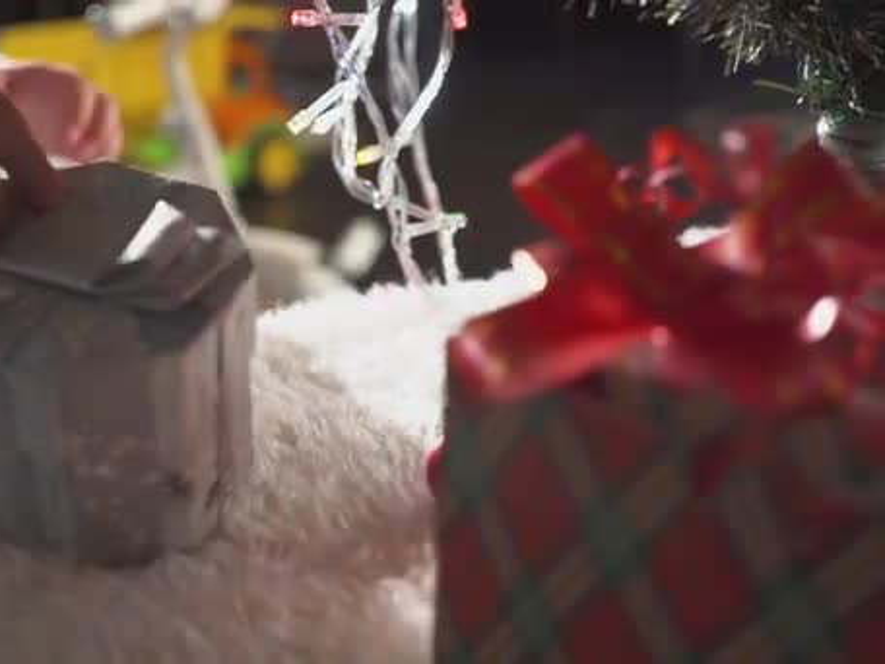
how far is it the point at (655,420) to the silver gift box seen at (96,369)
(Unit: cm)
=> Approximately 19.3 cm.
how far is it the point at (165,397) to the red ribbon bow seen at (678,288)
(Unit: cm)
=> Approximately 18.3 cm.
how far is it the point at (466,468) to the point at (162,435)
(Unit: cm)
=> Approximately 12.7 cm.
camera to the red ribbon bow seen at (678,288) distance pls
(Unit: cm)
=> Approximately 54.9 cm.
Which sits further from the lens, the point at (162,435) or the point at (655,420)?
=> The point at (162,435).
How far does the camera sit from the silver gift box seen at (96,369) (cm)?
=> Approximately 64.0 cm.
